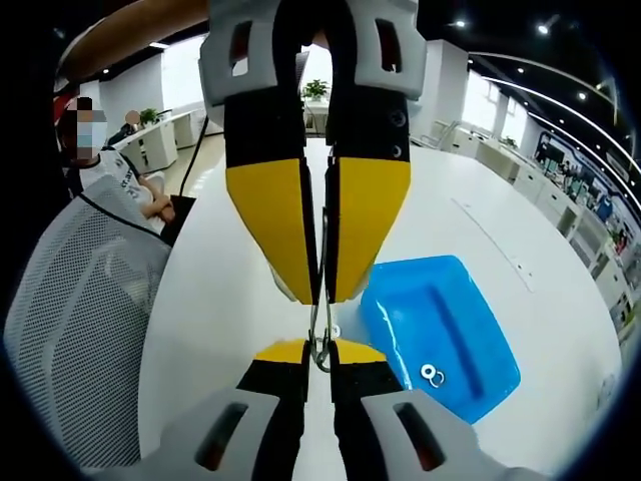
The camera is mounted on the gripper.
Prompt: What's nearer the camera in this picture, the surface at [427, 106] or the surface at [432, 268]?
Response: surface at [432, 268]

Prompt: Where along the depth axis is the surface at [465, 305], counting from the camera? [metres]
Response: 0.186

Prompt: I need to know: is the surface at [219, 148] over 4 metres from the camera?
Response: No

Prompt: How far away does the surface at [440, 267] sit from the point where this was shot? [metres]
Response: 0.214

